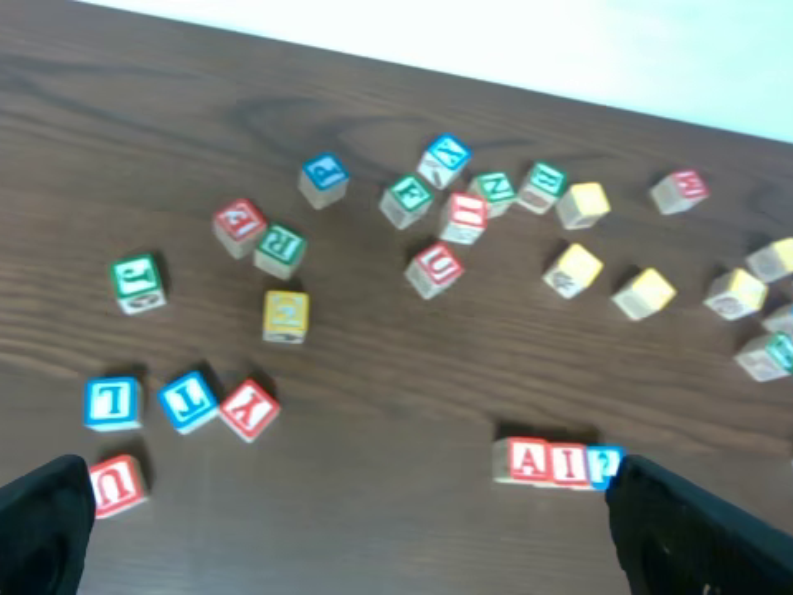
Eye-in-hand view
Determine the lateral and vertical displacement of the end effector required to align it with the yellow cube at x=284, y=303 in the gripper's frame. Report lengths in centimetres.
The in-plane displacement from the gripper axis to the yellow cube at x=284, y=303 amounts to 4.5 cm left and 10.6 cm down.

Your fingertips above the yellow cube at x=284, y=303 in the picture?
No.

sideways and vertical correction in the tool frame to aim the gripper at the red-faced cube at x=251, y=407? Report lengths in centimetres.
Move the gripper 6.4 cm left and 15.5 cm down.

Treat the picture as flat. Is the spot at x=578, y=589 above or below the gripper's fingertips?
The spot at x=578, y=589 appears below the gripper's fingertips in the picture.

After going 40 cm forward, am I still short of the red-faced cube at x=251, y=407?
no

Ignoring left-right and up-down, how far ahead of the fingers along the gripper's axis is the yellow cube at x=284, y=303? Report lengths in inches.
Around 11.1 in to go.

